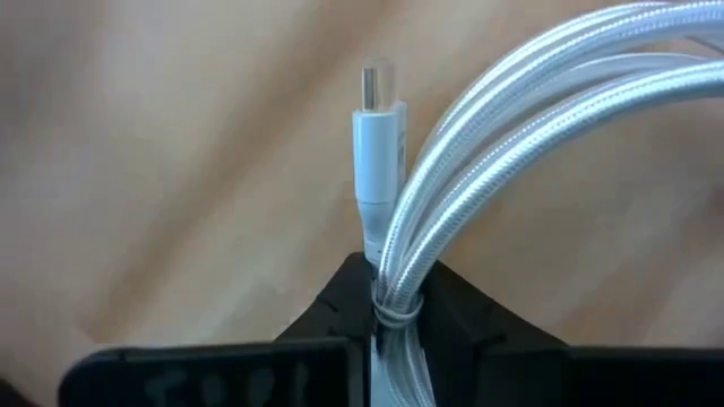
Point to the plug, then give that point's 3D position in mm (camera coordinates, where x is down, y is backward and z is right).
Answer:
(379, 148), at (-14, -88, 3)

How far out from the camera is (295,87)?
0.376 ft

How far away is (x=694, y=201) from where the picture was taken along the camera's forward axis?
11.1 centimetres

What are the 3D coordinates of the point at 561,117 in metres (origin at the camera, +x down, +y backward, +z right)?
(-0.019, -0.075, 0.040)

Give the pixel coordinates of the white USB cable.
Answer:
(532, 148)

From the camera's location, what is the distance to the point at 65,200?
0.131 meters

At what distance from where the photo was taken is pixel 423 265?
8.4cm

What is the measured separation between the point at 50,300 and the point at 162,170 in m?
0.074

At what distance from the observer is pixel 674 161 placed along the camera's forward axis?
0.109 meters

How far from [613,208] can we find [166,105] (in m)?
0.147

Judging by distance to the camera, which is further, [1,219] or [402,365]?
[1,219]

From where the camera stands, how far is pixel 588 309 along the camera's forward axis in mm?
121

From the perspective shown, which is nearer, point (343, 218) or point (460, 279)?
point (460, 279)

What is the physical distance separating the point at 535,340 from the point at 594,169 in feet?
0.248

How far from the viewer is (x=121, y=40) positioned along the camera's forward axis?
4.59 inches

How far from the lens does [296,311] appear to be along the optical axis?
0.131 metres

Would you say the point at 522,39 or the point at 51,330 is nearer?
the point at 522,39

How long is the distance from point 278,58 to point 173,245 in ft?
0.247

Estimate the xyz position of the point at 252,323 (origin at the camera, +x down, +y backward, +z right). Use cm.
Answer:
(4.3, -13.4, -4.1)
